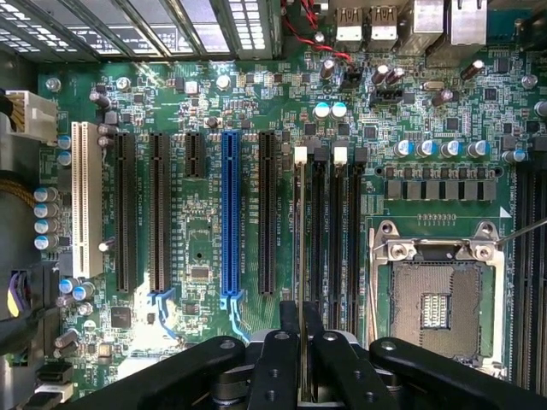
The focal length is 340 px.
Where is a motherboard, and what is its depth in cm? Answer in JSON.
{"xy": [214, 191], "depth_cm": 19.5}
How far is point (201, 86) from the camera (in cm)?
19.3
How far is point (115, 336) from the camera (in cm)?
20.0
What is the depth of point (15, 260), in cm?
18.8
